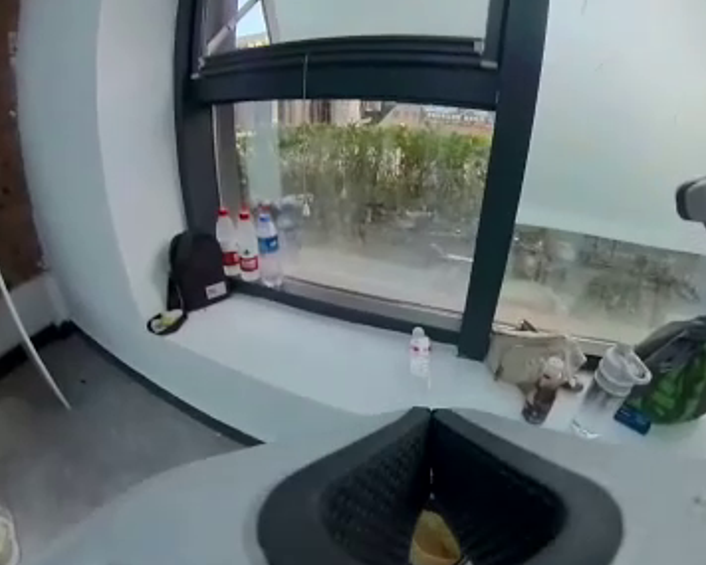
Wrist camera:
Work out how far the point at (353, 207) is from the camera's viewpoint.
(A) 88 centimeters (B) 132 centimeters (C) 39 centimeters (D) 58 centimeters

A

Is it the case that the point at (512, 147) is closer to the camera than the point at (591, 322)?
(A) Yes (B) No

A

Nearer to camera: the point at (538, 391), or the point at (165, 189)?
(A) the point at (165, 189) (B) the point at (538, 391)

B

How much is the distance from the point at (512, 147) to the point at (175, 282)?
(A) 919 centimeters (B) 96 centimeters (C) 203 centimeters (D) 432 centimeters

B

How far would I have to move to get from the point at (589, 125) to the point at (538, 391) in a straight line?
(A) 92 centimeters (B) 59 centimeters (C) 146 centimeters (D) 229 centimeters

B

